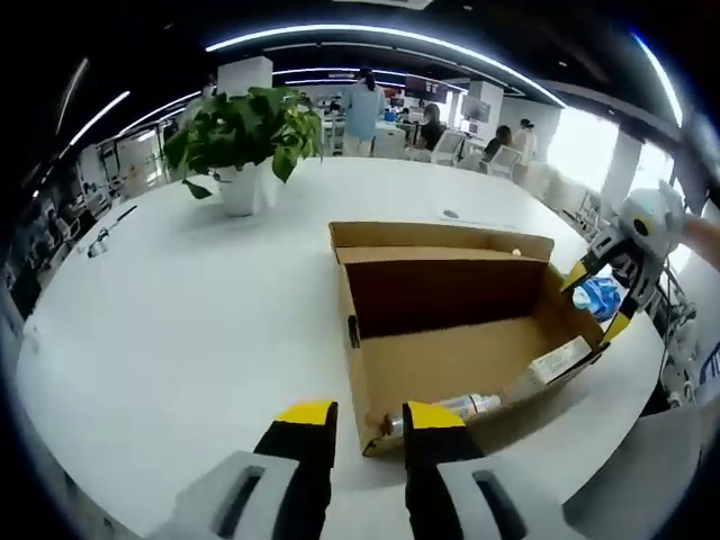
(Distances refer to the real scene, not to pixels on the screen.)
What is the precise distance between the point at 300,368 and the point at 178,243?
0.416 meters

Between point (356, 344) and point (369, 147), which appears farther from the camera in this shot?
point (369, 147)

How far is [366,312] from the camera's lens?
25.3 centimetres

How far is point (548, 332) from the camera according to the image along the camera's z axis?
0.271 metres

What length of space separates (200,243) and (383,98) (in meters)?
2.631

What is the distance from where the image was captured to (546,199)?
335.9cm

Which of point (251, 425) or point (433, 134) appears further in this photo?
point (433, 134)

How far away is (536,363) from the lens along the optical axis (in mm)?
178

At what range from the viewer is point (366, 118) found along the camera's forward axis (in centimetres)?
208.8

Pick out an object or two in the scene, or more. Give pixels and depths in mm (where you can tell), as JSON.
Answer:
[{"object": "open cardboard shoe box", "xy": [358, 371]}, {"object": "potted plant", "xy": [242, 129], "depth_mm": 285}, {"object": "silver tube", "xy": [467, 405], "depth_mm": 180}, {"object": "blue pack", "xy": [594, 290]}, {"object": "long white carton", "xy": [560, 360], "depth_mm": 180}]

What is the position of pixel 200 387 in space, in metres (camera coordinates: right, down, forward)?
(-0.184, 0.102, 0.192)

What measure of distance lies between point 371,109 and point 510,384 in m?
2.749

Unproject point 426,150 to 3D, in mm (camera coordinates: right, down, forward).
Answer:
(614, -1573, 2226)

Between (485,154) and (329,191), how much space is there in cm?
280.3

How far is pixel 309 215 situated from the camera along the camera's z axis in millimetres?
470

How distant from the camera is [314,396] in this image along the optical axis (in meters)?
0.209

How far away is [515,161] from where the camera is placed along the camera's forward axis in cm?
226.7
